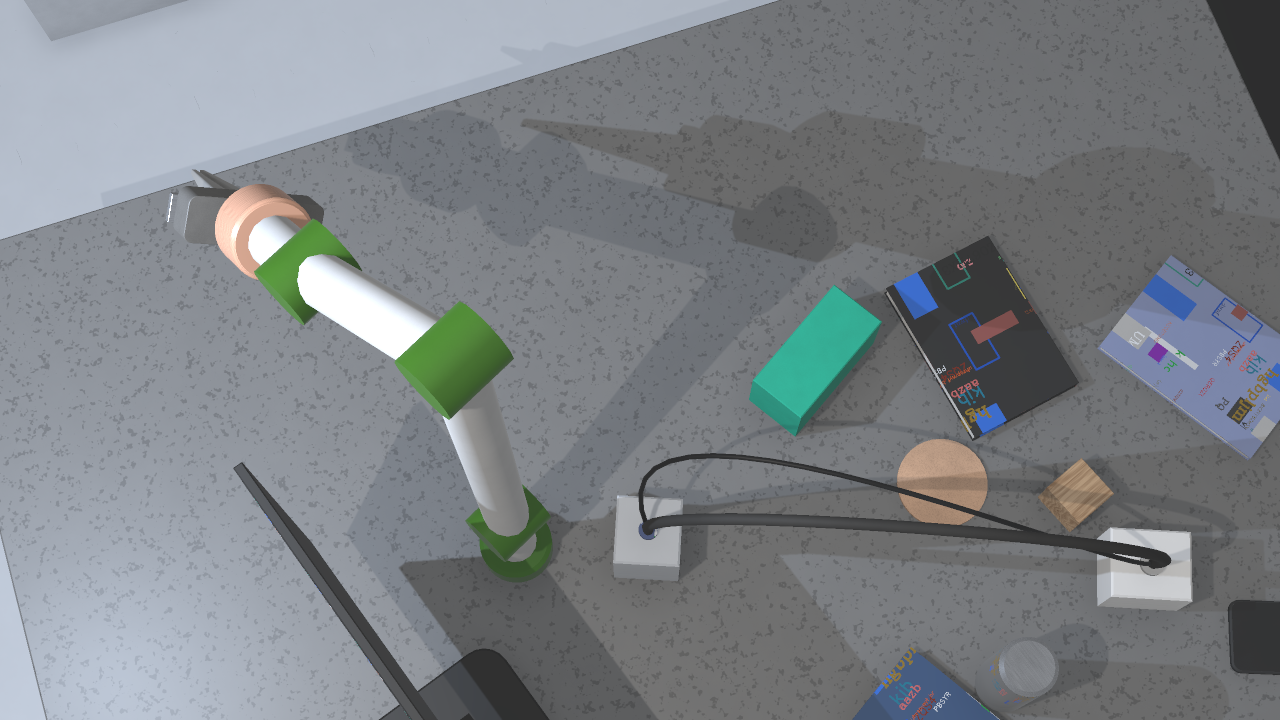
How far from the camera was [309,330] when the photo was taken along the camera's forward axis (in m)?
1.925

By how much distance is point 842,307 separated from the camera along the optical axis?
6.082ft

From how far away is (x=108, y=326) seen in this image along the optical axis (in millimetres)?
1926

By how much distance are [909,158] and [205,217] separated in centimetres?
80.3

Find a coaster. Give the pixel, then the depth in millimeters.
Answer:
[943, 480], 1878 millimeters

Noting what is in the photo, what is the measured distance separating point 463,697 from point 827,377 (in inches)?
17.96

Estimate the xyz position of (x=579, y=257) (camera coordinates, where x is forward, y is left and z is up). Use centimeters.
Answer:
(194.6, 6.1, 10.3)

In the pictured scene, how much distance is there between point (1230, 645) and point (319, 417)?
902mm

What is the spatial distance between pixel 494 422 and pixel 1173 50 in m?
0.993

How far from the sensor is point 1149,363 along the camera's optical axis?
1.905 metres

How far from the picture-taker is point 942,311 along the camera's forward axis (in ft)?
6.279

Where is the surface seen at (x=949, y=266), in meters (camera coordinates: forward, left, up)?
(1.927, -0.308, 0.093)

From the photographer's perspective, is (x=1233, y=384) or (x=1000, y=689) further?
(x=1233, y=384)

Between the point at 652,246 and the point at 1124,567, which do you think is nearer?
the point at 1124,567

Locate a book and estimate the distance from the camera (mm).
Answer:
(980,338), 1906 mm

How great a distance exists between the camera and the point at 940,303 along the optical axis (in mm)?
1916

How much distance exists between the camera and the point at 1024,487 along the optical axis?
1.880 m

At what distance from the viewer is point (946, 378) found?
6.216 ft

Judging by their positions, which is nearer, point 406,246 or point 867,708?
point 867,708
